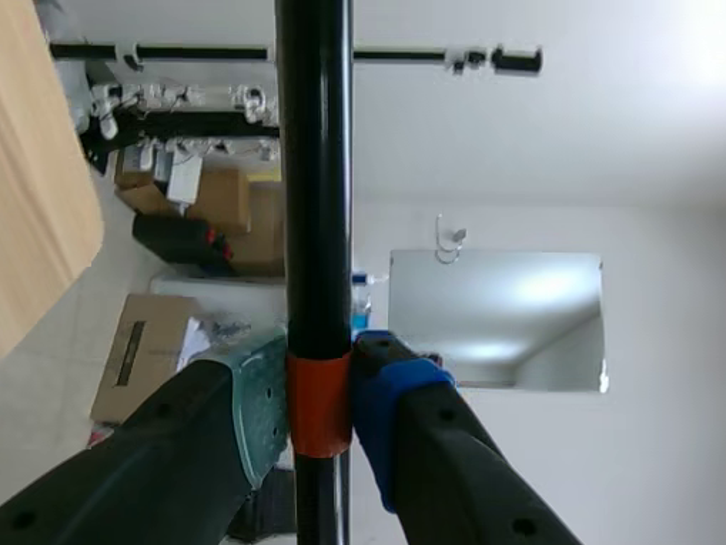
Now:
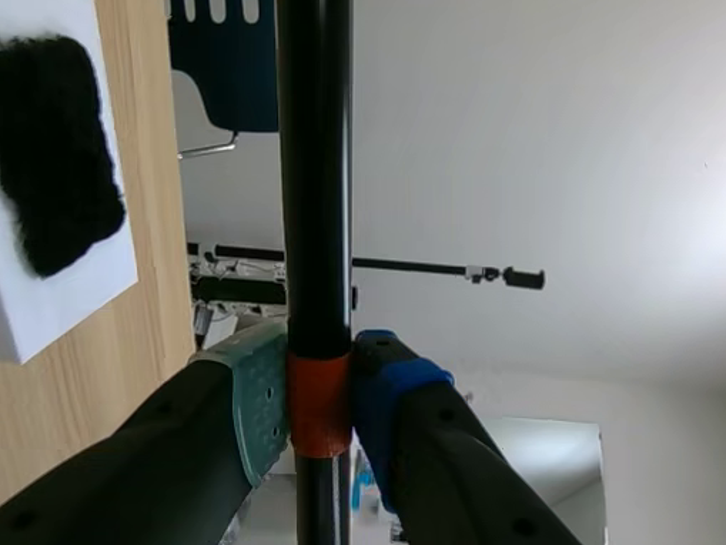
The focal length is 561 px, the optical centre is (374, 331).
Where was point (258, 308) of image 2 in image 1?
[223, 145]
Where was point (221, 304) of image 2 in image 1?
[181, 143]
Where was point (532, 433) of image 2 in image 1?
[529, 268]
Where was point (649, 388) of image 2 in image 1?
[654, 214]
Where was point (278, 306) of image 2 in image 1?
[246, 139]
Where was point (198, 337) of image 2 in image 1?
[161, 184]
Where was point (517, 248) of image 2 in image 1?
[510, 50]
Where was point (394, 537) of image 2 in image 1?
hidden
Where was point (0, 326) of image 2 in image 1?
out of view
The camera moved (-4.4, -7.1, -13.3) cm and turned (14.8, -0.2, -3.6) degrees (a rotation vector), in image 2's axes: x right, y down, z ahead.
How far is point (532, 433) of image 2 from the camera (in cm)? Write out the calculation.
In image 1: (529, 268)
Lens distortion: small
With the camera's turn undone = (529, 268) rotated by (-14.8, 0.2, 3.6) degrees = (531, 424)
Parallax in y = 424 - 433 = -9 px, too small to triangulate
Depth ≈ 267.3 cm
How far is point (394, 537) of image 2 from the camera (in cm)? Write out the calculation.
In image 1: hidden, so can't triangulate
Depth ≈ 246.8 cm
